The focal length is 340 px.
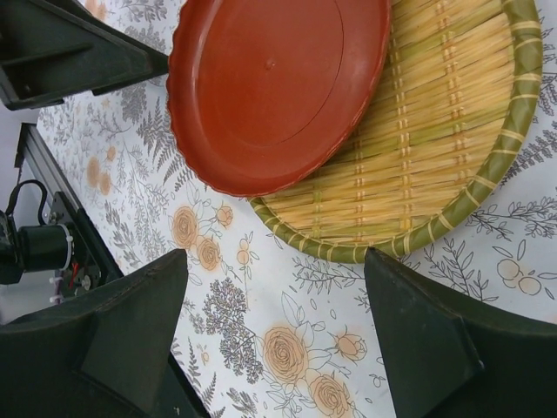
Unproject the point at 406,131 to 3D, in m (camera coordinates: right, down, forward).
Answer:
(0.067, -0.042, 0.178)

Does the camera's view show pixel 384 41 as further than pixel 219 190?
No

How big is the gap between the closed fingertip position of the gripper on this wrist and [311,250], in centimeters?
5.5

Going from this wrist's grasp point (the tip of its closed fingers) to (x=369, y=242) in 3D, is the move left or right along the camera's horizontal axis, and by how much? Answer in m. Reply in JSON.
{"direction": "right", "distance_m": 0.049}

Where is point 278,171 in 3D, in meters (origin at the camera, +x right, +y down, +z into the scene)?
(0.000, -0.025, 0.210)

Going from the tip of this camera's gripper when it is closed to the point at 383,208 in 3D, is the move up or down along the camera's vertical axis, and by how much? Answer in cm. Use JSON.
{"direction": "up", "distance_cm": 2.1}

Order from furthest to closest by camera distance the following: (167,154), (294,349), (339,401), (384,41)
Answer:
1. (167,154)
2. (294,349)
3. (339,401)
4. (384,41)

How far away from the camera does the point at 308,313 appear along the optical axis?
9.08 inches

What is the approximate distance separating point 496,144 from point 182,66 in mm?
216

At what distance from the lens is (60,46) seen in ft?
0.67

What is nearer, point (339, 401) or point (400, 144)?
point (400, 144)

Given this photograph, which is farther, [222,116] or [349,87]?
[222,116]

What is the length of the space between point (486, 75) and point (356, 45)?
2.48 inches

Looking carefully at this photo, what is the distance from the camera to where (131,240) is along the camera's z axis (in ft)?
1.25

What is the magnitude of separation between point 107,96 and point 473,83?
1.356 ft

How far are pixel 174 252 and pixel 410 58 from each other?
0.497 feet

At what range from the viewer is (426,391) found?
0.09 metres

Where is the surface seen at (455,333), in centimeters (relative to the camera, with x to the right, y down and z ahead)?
(3.8, 2.6, 7.2)

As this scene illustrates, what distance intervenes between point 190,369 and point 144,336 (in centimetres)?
24.1

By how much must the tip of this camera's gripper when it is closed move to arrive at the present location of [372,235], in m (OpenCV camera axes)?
(0.051, -0.007, 0.033)

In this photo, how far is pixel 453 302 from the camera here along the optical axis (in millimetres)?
86

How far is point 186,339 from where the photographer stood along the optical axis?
0.32 metres

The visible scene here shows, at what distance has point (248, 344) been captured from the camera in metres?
0.27

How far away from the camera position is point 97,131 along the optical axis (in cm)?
44.4

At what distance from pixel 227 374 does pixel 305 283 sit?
4.55 inches

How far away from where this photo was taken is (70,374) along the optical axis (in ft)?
0.22

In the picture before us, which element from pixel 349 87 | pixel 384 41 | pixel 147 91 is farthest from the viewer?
pixel 147 91
